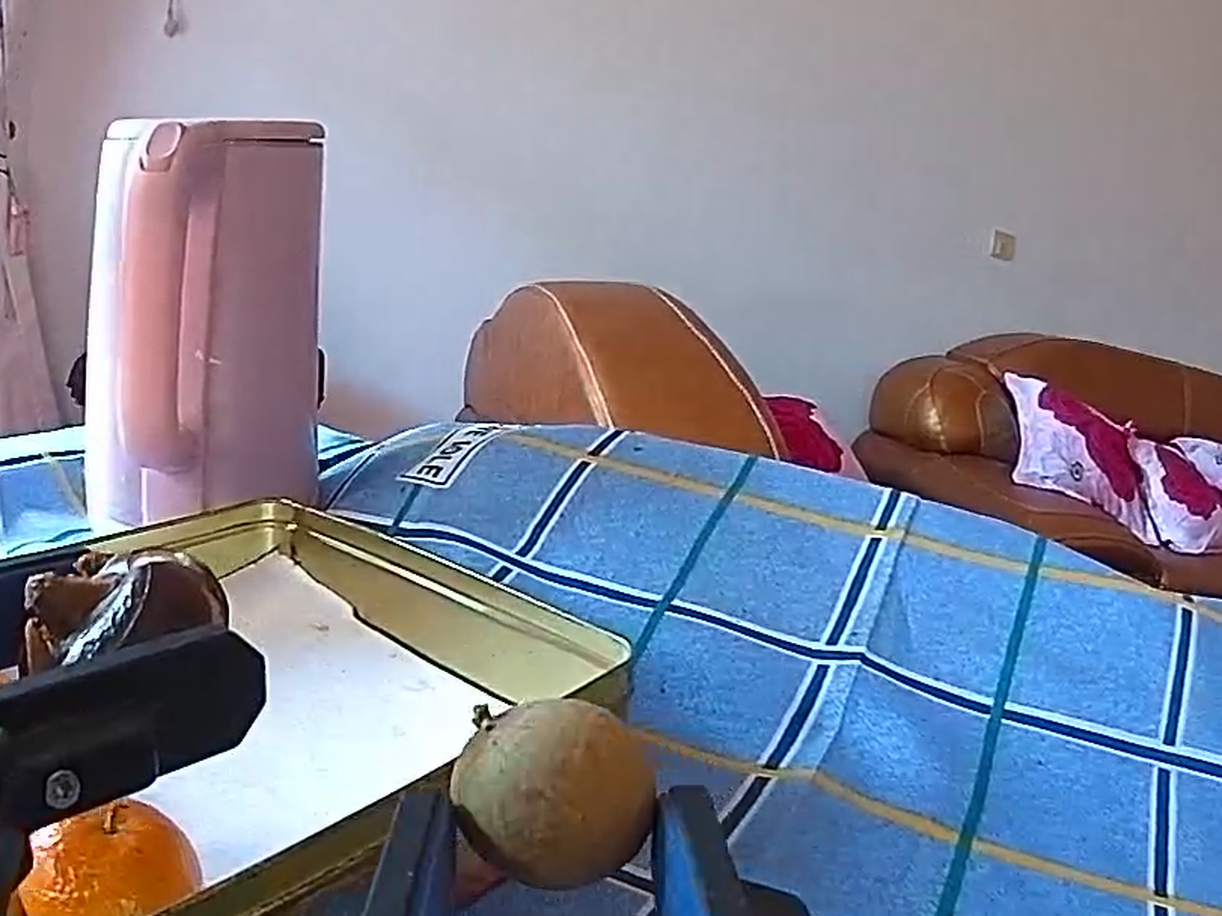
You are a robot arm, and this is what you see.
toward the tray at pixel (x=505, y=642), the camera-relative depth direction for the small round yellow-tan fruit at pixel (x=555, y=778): farther
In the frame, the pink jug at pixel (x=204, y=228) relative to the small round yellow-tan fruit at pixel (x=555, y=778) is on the left.
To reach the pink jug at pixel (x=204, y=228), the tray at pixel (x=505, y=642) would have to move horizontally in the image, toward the left.
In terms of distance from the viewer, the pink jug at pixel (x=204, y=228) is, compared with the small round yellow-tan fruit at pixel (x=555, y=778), farther.
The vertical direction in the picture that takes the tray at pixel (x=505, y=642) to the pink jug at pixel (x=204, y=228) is up.
